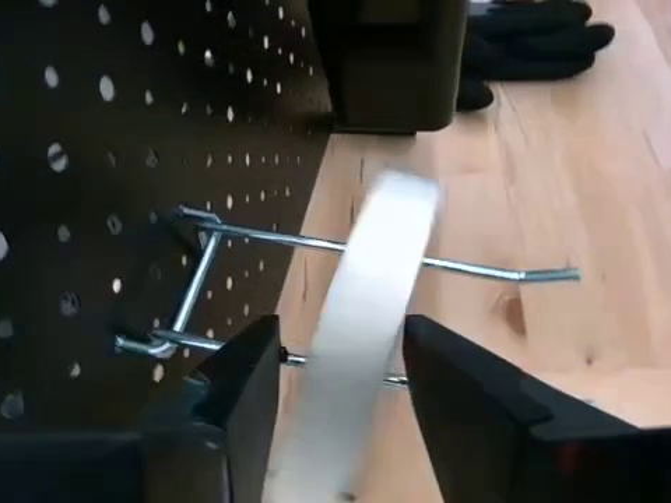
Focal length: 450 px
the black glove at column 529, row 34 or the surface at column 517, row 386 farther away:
the black glove at column 529, row 34
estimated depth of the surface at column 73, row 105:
10 centimeters
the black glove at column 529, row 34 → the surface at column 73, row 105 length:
36 centimeters
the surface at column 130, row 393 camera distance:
13 centimeters
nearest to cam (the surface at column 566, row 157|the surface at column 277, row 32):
the surface at column 277, row 32
